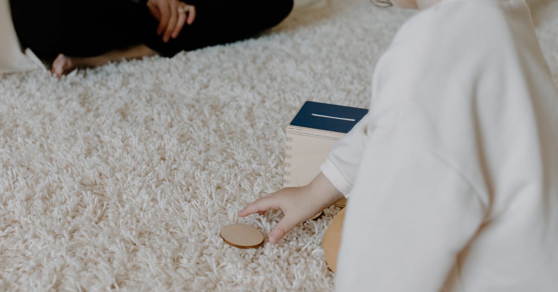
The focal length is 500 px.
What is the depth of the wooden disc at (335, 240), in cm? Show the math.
Endpoints: (343, 208), (332, 272)
Actual size ≈ 9.5 cm
Size in pixels = √((343 - 332)² + (272 - 208)²) = 65 px
Depth = focal length · actual size / size in pixels = 500 · 9.5 / 65 = 73.1 cm
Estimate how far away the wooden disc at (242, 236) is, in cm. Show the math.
Endpoints: (220, 236), (264, 236)
Actual size ≈ 6.7 cm
Size in pixels = 264 - 220 = 44 px
Depth = focal length · actual size / size in pixels = 500 · 6.7 / 44 = 76.1 cm
